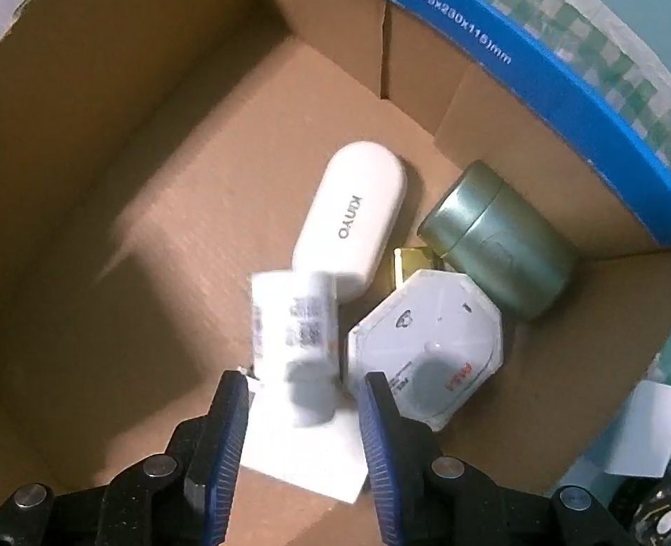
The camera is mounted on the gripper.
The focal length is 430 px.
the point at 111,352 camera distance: 211 mm
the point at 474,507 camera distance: 65 mm
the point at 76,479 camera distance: 211 mm
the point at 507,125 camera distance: 139 mm
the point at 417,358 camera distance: 162 mm
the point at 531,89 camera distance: 110 mm
